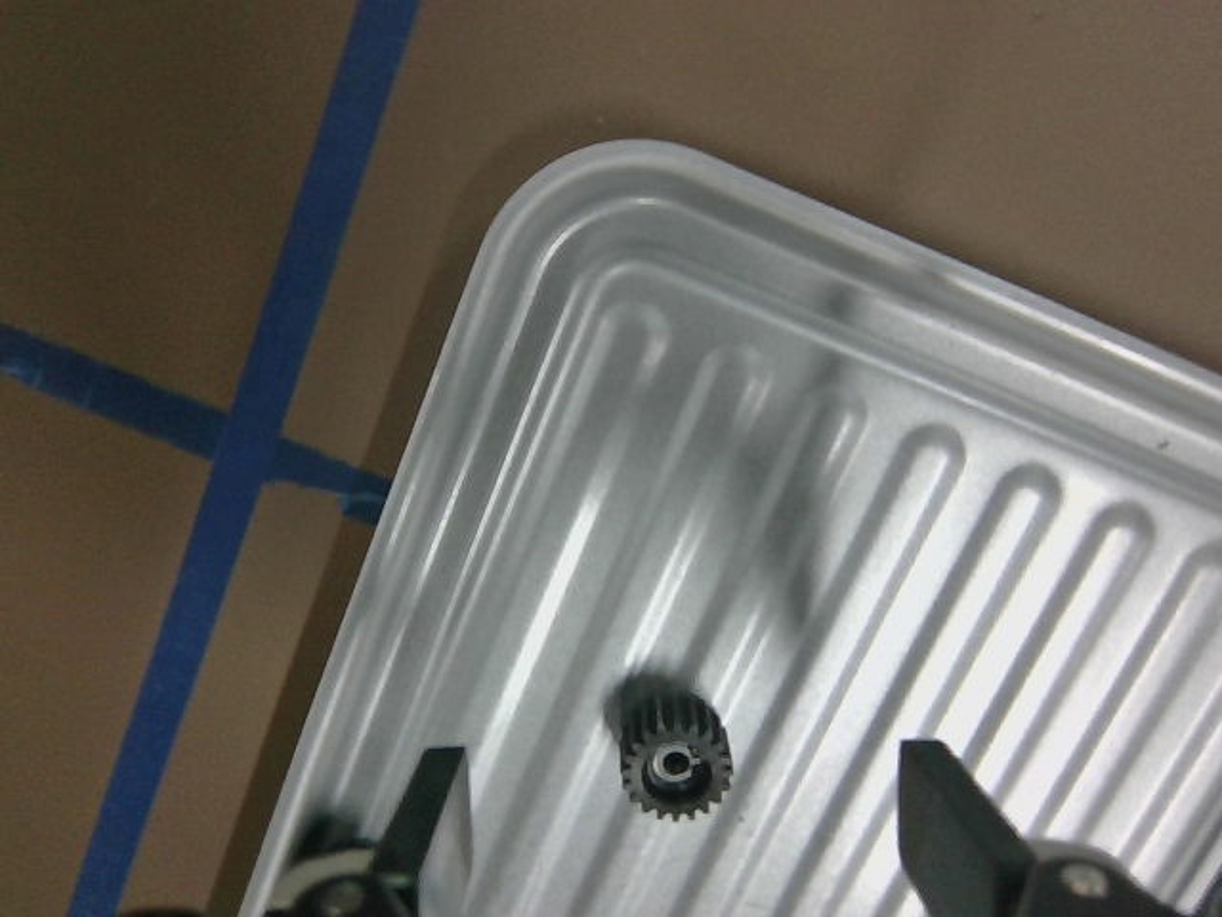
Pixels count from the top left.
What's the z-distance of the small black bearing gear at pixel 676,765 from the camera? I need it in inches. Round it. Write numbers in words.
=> seven inches
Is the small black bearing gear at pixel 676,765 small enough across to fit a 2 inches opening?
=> yes
